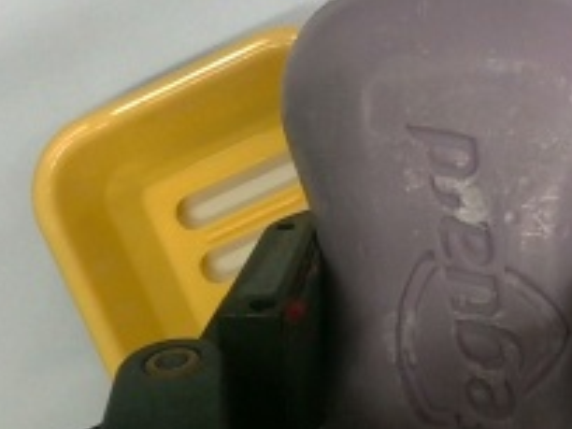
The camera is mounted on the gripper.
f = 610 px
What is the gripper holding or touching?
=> It seems to be touching or holding the purple-grey bar of soap, though its grip isn't fully visible.
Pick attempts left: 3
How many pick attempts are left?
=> 3 attempts
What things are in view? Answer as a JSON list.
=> ["purple-grey bar of soap", "yellow soap dish", "dark gripper", "pale surface"]
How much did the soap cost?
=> Can't tell from the photo.
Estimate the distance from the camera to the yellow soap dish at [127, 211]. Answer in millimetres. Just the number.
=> 186
